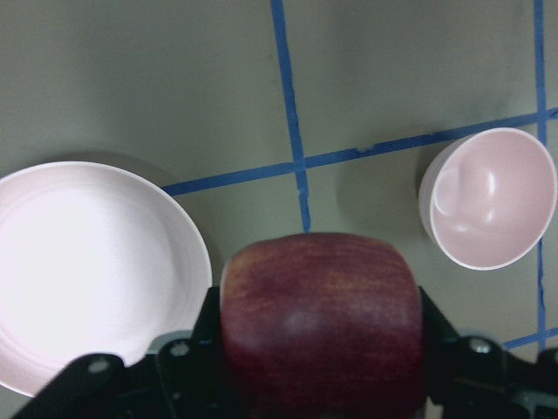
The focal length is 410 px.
* **point x=328, y=48 vs point x=345, y=299 nearer camera:** Point x=345, y=299.
* **deeper object, point x=504, y=299 vs point x=55, y=203:** Point x=504, y=299.
* **measured depth of point x=233, y=317:** 12.4 centimetres.
* **point-to-point distance point x=328, y=48–point x=233, y=317:** 27.8 centimetres.
